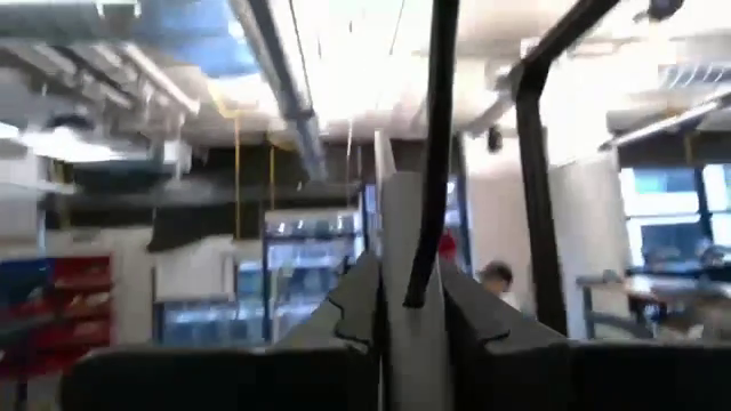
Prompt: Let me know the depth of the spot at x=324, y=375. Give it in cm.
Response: approx. 3.5 centimetres

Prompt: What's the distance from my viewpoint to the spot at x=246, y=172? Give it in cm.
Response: approx. 410.4 centimetres

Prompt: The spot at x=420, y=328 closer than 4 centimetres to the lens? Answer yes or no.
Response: no

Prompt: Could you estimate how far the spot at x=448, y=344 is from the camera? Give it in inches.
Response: approx. 3.0 inches

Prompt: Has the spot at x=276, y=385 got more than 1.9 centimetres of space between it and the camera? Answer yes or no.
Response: yes

